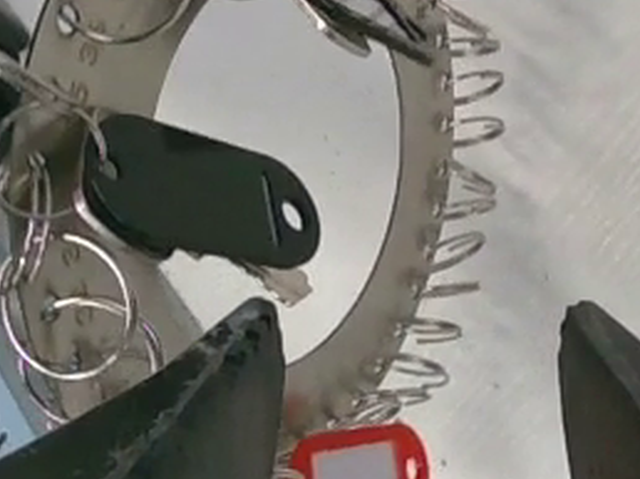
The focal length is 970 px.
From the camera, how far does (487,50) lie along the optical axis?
1.001 ft

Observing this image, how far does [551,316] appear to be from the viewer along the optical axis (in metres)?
0.284

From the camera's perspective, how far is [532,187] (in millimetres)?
294

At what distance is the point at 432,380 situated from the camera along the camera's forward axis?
0.303 metres

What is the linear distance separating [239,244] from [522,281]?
0.446 feet

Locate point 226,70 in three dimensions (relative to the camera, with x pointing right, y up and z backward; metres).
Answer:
(-0.035, 0.065, -0.374)

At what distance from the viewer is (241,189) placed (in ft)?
0.592

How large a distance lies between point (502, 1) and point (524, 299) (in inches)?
3.86

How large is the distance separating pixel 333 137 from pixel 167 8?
0.169 m

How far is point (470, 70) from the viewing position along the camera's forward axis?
0.312 metres

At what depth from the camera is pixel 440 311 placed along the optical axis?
1.004ft

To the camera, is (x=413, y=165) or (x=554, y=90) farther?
(x=554, y=90)

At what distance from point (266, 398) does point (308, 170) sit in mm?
214

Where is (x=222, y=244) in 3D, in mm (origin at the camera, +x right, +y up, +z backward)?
(-17, -1, -178)

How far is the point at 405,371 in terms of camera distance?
305 millimetres

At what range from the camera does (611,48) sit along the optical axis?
28.6cm

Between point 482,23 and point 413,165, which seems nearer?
point 413,165

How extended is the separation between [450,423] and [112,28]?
17.6cm

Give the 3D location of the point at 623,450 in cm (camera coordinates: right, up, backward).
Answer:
(3.2, -2.2, -10.1)

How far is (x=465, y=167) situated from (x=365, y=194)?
3.9 cm
